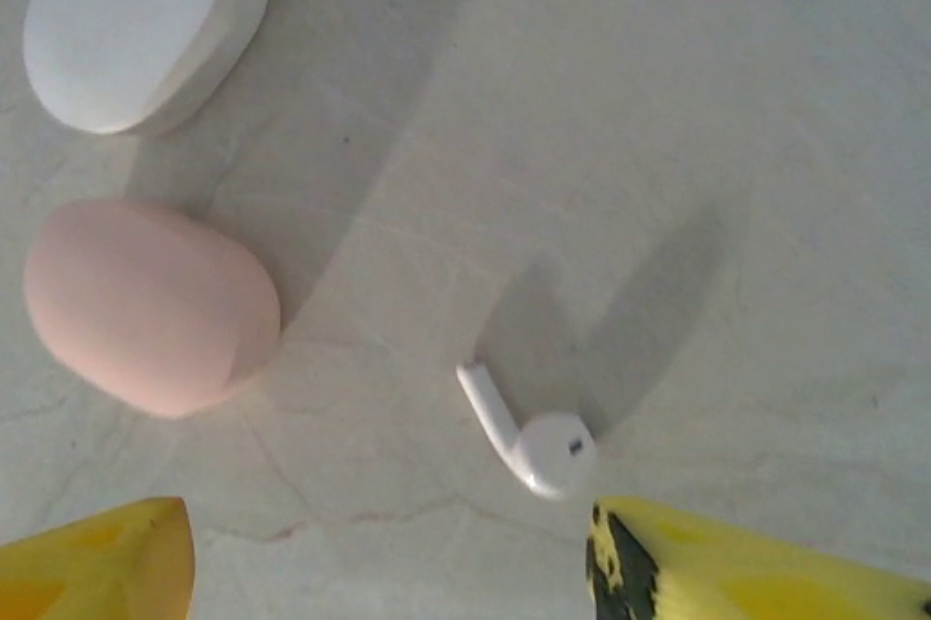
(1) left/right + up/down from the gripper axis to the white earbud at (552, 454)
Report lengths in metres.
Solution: Right: 0.033 m and down: 0.024 m.
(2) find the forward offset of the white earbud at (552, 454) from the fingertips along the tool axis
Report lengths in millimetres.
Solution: Approx. 43 mm.
